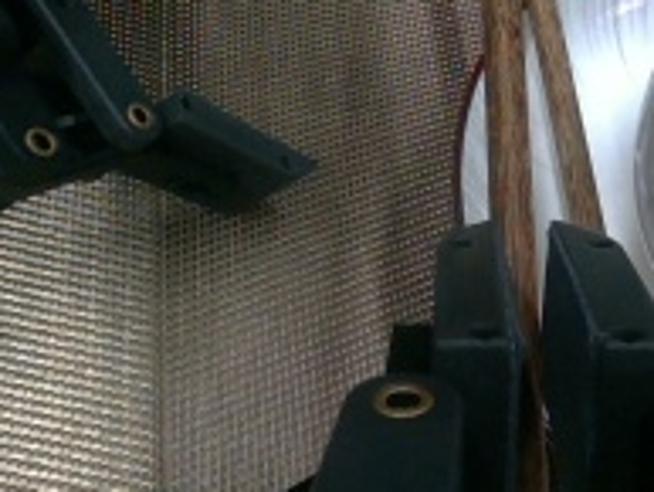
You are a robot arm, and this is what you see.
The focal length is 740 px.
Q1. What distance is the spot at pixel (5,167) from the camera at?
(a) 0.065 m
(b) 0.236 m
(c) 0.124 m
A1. c

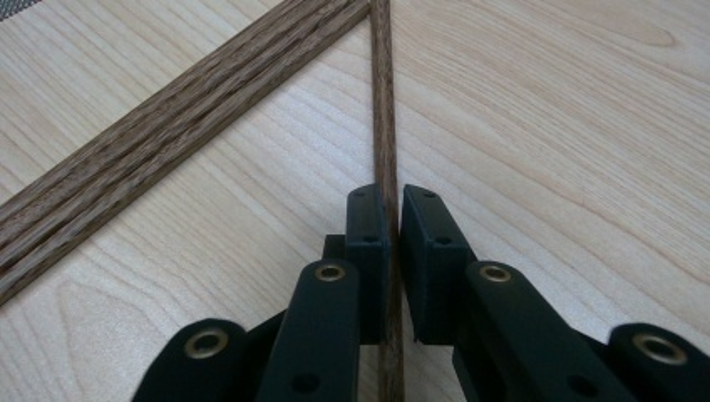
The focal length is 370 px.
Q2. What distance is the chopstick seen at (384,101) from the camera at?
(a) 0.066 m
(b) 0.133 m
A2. b

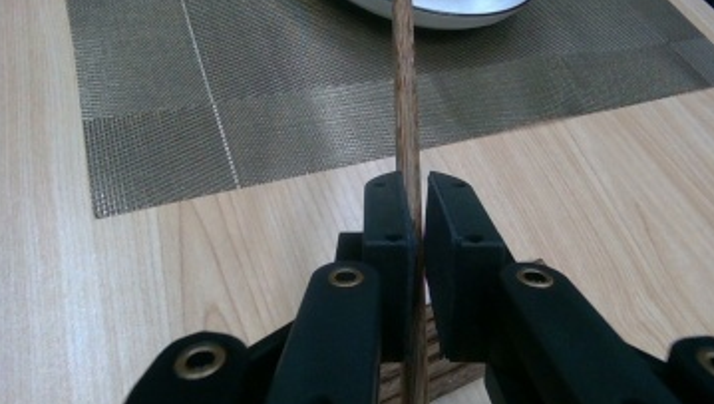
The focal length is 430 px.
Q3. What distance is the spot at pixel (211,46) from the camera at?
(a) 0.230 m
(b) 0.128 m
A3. a

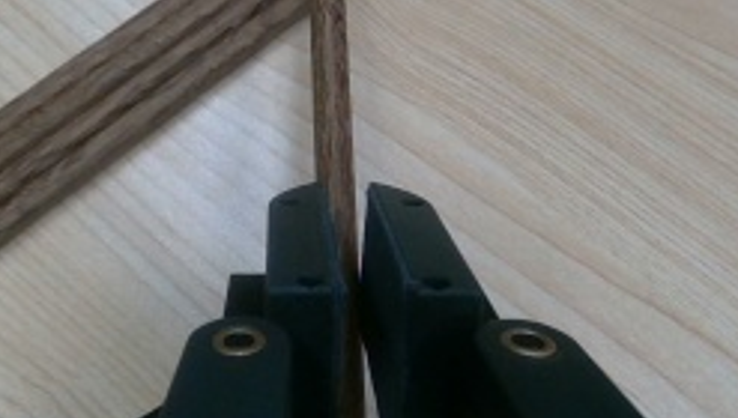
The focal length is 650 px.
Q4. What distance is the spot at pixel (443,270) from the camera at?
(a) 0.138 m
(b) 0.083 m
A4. b

